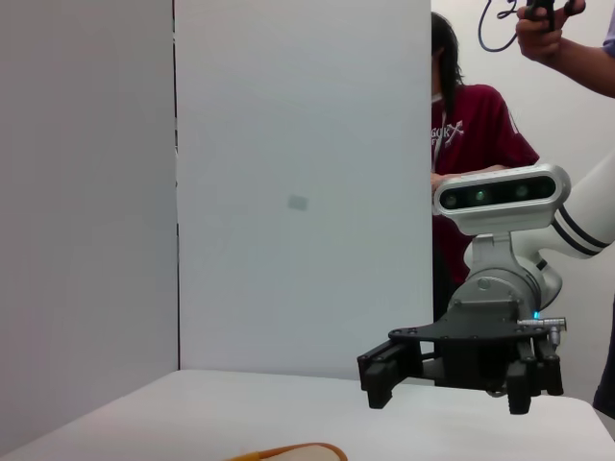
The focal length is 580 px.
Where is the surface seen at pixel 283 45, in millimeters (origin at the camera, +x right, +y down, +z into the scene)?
(-26, -287, 898)

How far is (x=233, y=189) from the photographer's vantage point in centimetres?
93.4

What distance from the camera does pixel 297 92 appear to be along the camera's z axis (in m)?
0.90

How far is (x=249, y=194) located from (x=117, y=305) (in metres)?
0.26

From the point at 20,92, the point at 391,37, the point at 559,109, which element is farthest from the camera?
the point at 559,109

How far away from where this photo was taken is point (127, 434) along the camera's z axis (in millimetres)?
684

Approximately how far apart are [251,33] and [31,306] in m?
0.52

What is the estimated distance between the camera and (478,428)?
67.0 cm

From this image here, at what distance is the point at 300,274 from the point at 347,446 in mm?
326

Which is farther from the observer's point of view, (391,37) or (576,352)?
(576,352)

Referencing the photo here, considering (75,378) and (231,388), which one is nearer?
(75,378)

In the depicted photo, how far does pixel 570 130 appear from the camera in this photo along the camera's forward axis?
168.2cm

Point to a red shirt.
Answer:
[471,144]

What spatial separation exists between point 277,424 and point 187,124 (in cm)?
49.9

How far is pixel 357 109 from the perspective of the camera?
34.20 inches

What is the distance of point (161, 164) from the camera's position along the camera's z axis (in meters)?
0.93

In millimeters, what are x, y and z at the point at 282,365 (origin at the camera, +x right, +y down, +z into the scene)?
(-30, 209, 922)

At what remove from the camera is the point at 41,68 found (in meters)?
0.69
